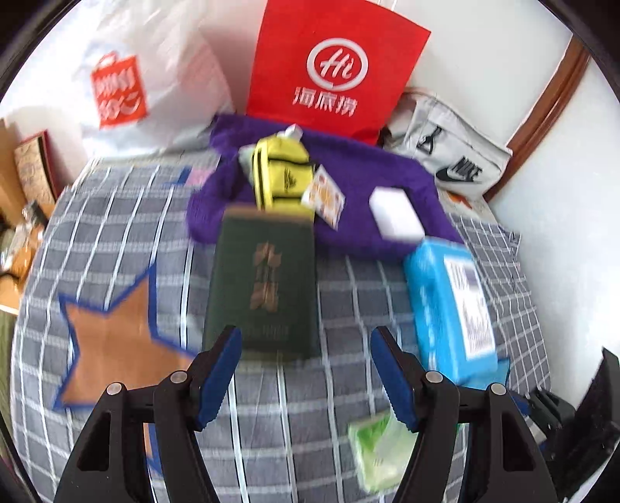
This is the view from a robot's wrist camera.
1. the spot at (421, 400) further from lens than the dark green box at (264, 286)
No
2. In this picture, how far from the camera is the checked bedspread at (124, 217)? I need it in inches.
8.6 inches
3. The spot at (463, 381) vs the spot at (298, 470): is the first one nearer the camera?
No
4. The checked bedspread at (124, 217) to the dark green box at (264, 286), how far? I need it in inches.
8.2 inches
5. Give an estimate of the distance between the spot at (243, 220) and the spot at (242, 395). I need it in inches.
5.7 inches
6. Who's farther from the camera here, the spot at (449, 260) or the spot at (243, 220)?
The spot at (449, 260)
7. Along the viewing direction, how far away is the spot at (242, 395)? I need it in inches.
6.9 inches
